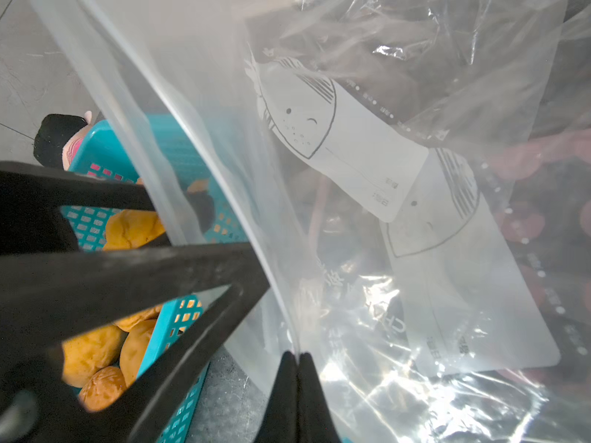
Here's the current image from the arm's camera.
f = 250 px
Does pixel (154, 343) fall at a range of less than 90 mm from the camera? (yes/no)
no
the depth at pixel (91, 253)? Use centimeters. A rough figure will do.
5 cm
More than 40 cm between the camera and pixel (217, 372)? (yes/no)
no
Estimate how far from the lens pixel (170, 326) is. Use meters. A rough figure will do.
0.18 m
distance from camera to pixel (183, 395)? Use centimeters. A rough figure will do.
7 cm
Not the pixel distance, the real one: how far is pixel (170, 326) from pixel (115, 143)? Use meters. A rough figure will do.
0.26 m
